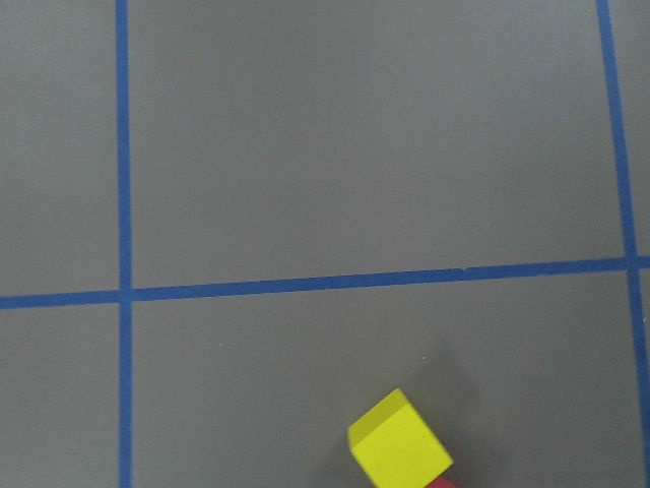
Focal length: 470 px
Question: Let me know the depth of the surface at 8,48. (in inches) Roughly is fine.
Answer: The surface at 8,48 lies at roughly 14 in from the camera.

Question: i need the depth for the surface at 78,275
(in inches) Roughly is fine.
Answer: The z-distance from the camera to the surface at 78,275 is 14 in.

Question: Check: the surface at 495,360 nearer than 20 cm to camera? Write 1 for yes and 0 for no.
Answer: 0

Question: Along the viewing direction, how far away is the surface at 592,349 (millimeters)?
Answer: The distance from the camera to the surface at 592,349 is 354 mm.

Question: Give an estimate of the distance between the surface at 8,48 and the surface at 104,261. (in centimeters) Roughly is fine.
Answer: Between the surface at 8,48 and the surface at 104,261, the distance is 19 cm.

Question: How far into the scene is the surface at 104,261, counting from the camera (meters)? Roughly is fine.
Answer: The camera is separated from the surface at 104,261 by 0.35 m.

